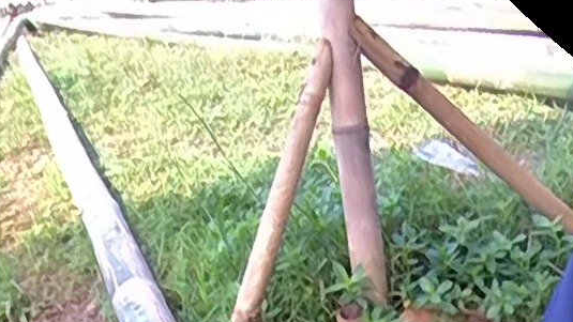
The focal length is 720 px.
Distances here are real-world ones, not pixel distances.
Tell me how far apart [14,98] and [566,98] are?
5.176ft

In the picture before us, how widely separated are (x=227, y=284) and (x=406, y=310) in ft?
0.96

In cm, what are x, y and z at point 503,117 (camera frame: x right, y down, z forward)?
(56.4, -11.4, 187.7)

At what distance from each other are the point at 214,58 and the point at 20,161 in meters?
0.90

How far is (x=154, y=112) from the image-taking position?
2.09m

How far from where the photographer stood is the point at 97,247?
51.28 inches

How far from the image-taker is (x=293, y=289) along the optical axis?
1.18 meters

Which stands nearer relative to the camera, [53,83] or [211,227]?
[211,227]

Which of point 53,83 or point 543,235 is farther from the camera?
point 53,83

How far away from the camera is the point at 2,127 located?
2053mm

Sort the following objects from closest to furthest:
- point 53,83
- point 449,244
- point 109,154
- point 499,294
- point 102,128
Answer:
point 499,294 < point 449,244 < point 109,154 < point 102,128 < point 53,83

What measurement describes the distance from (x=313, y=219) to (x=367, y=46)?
1.010ft

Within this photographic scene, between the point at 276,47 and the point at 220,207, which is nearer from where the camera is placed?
the point at 220,207

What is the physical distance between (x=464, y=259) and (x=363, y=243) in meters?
0.19

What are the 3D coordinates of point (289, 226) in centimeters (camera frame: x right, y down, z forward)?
(0.5, 10.5, 116.8)

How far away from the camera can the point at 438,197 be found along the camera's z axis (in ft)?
4.46

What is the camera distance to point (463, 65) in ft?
6.97

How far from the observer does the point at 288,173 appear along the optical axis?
3.502 ft

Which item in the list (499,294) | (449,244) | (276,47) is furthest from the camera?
(276,47)

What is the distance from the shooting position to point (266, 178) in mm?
1610

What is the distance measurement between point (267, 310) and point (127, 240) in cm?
35.4

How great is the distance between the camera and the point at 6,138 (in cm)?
198.8

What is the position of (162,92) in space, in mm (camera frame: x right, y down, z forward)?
(-387, -213, 2261)
